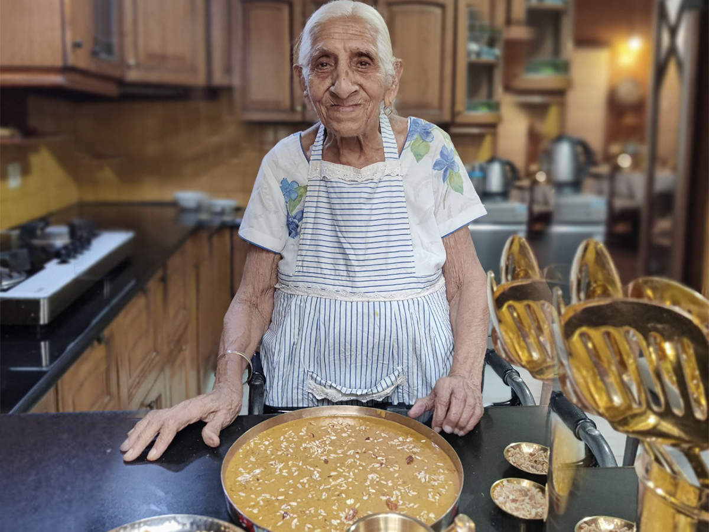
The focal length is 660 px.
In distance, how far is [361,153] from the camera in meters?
1.14

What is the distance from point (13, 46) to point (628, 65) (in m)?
2.38

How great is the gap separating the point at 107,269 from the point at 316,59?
41.1 inches

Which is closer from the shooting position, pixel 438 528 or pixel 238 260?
pixel 438 528

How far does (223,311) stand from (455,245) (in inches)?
19.4

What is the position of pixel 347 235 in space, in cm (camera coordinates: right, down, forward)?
(-1, -5, 114)

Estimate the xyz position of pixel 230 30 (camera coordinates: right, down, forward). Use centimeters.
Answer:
(-56, -105, 297)

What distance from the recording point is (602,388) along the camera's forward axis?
0.45 metres

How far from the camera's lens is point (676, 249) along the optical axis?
348 centimetres

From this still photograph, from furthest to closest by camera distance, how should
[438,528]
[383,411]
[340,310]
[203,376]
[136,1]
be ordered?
[136,1], [203,376], [340,310], [383,411], [438,528]

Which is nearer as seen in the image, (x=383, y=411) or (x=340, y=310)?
(x=383, y=411)

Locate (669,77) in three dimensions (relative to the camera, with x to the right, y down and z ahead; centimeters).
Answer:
(159, -95, 335)

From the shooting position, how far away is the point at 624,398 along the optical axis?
17.4 inches

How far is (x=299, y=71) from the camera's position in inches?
43.7

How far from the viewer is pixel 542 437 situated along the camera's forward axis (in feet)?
2.59

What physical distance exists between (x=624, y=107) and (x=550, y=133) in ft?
3.12

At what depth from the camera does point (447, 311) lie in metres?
1.17

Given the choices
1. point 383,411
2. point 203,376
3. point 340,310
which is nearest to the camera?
point 383,411

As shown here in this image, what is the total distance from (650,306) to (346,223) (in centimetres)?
76

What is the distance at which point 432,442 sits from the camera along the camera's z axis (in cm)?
78

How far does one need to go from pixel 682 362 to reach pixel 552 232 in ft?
6.11

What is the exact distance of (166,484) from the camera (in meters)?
0.71

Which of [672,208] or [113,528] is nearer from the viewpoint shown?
[113,528]
